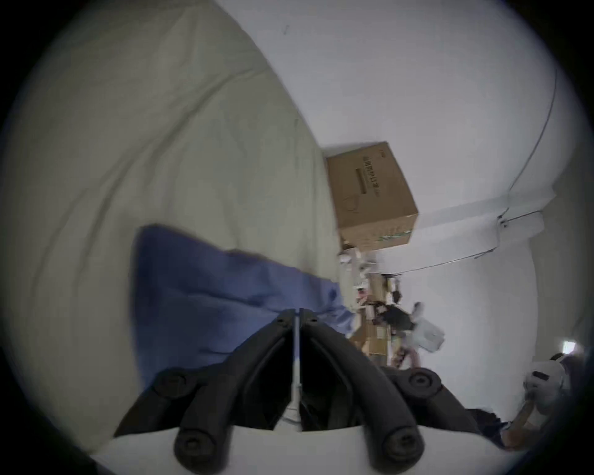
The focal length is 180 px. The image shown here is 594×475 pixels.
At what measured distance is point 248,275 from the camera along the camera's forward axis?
9.54 inches

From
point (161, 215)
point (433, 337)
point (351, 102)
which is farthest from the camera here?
point (351, 102)

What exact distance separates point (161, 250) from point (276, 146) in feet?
1.295

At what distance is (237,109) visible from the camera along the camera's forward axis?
28.6cm

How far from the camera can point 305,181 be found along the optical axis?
60.1 cm

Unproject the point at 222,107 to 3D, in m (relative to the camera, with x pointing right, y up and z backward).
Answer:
(-0.136, 0.238, -0.242)

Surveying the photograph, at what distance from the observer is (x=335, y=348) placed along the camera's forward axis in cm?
6.4

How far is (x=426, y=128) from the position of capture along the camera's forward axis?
85.2 centimetres

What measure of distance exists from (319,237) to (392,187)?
2.205 ft

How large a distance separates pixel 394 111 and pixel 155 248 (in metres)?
1.282

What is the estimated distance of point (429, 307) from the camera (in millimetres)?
2662

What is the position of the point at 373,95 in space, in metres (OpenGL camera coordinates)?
(0.436, 0.821, -0.725)

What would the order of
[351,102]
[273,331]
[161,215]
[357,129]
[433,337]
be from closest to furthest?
[273,331] → [161,215] → [433,337] → [351,102] → [357,129]

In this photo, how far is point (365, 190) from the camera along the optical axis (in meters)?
1.016

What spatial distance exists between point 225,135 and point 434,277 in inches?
155.77

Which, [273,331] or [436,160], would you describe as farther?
[436,160]

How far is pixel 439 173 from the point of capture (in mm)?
1216

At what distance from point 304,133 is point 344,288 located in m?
0.820

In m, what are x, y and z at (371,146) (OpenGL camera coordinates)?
(0.545, 0.675, -1.106)

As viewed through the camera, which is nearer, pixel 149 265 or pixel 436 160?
pixel 149 265

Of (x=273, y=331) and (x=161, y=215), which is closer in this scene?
(x=273, y=331)

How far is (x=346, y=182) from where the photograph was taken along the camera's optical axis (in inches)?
43.09

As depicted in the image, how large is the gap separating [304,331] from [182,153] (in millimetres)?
229
